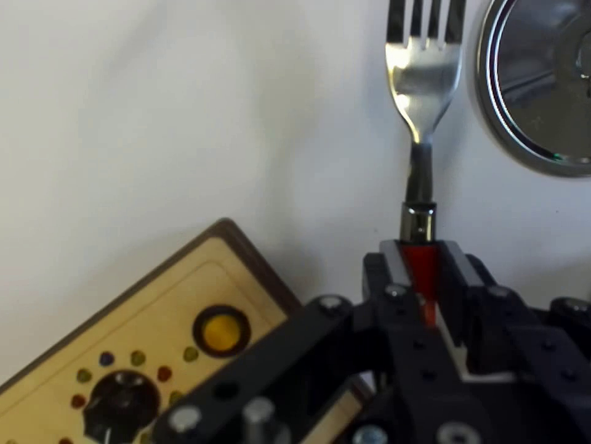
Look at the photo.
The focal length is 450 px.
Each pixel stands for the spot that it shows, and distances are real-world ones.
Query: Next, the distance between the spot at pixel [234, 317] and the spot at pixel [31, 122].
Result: Around 121 mm, point to point.
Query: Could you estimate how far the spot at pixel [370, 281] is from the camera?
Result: Roughly 143 mm.
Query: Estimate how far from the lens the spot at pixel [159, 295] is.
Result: 181 mm.
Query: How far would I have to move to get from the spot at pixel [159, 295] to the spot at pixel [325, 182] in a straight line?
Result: They're about 83 mm apart.
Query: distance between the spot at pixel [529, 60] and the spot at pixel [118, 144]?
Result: They're about 178 mm apart.
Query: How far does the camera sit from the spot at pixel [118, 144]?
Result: 203 mm or so.
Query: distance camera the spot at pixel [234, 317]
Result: I'd estimate 181 mm.
